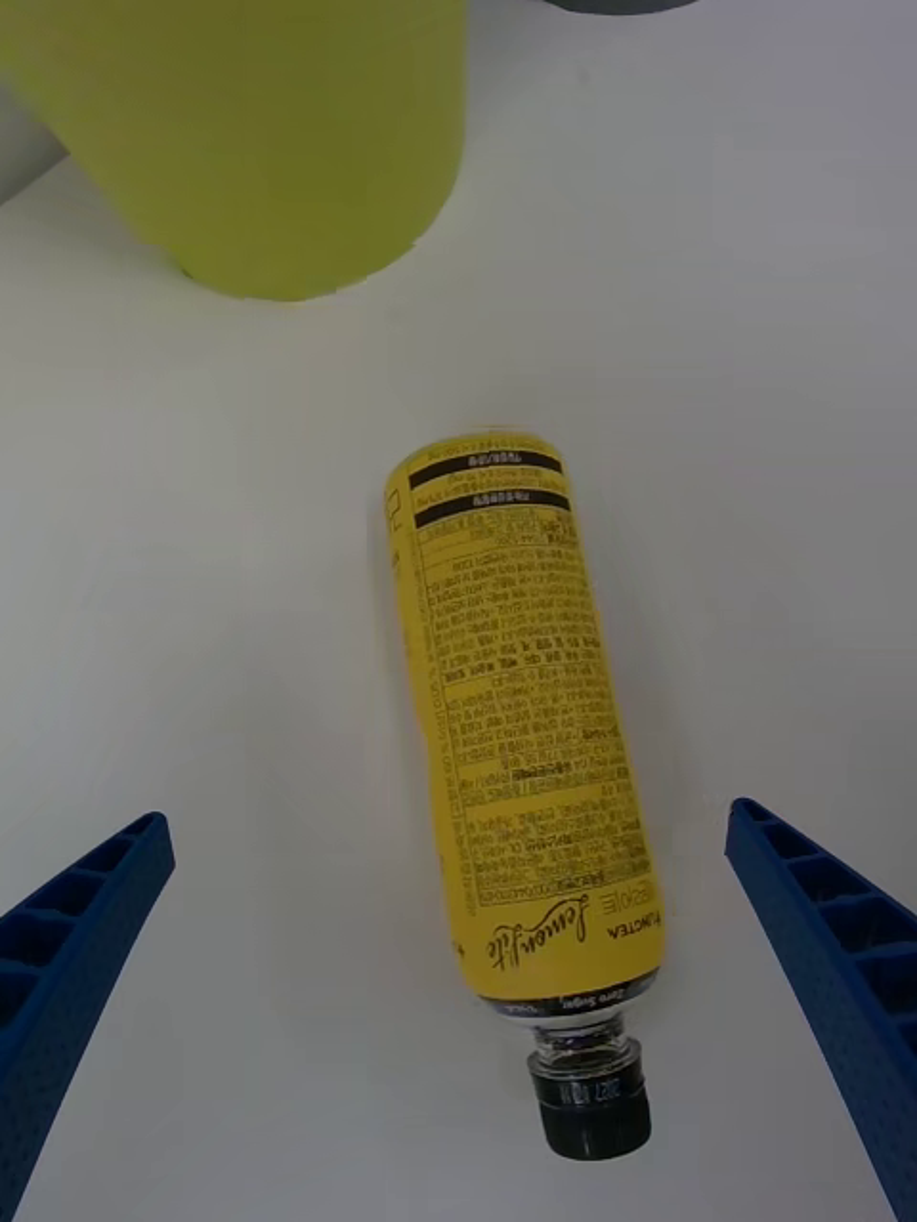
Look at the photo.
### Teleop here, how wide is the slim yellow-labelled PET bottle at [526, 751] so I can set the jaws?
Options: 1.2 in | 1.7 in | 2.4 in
2.4 in

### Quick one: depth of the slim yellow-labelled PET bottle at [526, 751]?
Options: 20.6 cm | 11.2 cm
20.6 cm

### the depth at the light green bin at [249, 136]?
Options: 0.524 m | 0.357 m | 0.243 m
0.243 m

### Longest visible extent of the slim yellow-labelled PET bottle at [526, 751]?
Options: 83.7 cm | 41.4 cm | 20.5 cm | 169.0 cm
20.5 cm

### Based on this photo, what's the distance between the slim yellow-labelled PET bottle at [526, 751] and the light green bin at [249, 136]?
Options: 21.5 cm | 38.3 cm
21.5 cm

